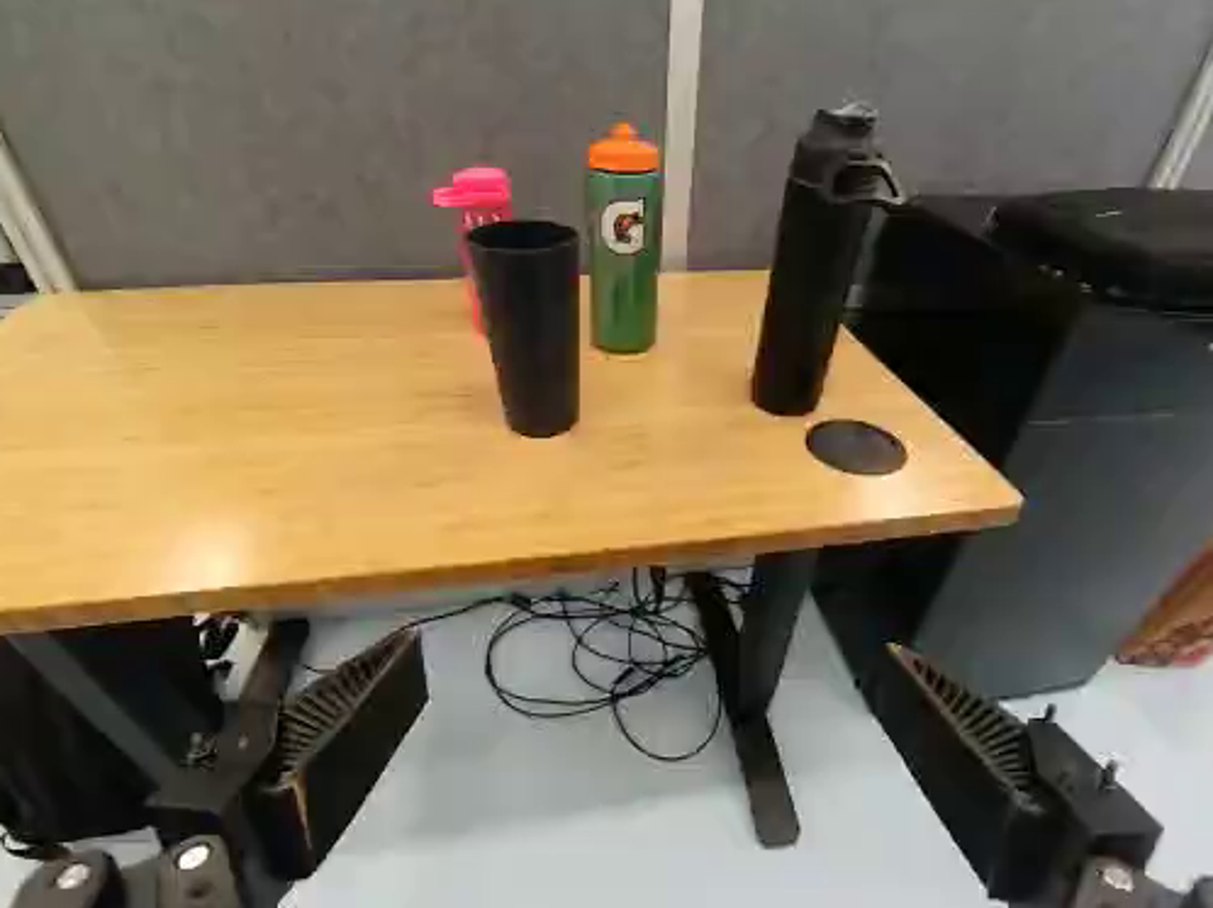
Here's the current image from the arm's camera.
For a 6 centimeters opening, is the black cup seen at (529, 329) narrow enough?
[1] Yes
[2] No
2
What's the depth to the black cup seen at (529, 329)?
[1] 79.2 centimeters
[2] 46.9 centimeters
2
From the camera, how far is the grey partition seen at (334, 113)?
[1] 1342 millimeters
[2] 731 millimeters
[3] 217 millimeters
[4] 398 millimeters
2
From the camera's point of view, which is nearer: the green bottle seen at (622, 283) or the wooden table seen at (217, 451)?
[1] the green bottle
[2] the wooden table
2
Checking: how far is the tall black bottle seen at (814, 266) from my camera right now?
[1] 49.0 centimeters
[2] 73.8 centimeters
1
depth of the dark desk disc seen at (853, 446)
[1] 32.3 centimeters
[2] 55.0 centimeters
2
